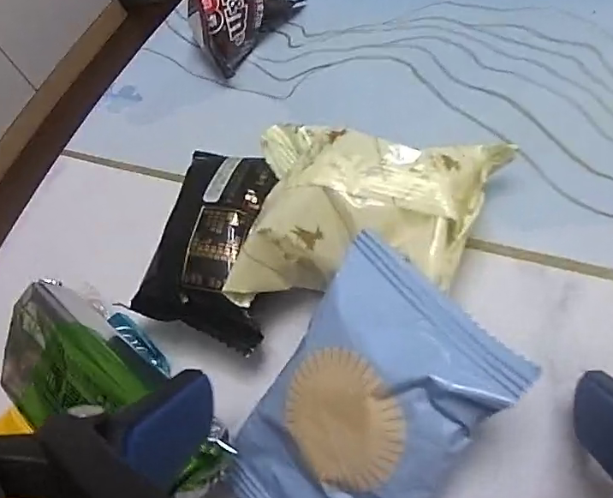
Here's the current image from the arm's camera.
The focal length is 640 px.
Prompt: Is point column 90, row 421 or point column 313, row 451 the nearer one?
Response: It looks like point column 90, row 421 is nearer.

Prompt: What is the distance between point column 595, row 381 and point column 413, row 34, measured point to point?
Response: It comes to 185 millimeters.

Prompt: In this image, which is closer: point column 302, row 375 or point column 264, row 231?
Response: Point column 302, row 375, I think.

